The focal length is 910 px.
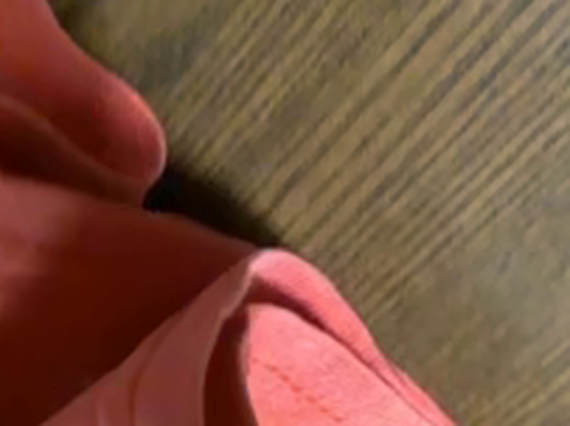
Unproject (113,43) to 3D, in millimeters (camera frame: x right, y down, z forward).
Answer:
(-23, -22, 118)

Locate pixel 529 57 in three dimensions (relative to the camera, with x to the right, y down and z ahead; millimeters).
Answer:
(30, -19, 110)

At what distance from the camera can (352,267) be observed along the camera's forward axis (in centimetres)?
12.9

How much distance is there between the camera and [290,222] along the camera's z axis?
0.13 metres

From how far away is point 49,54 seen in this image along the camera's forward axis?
0.12m

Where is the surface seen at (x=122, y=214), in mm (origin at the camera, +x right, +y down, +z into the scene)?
(-22, 0, 122)

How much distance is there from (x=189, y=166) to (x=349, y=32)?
2.9 centimetres

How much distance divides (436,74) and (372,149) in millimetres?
13

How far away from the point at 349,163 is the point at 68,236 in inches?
1.53

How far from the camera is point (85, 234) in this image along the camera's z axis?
4.83 inches

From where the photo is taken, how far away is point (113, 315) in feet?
0.42

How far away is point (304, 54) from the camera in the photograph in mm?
115

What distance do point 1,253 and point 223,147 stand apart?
0.03 m

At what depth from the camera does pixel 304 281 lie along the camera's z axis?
12.3 centimetres

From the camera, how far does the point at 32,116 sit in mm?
119

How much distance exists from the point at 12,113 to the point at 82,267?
0.02 m

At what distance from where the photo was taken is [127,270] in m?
0.13
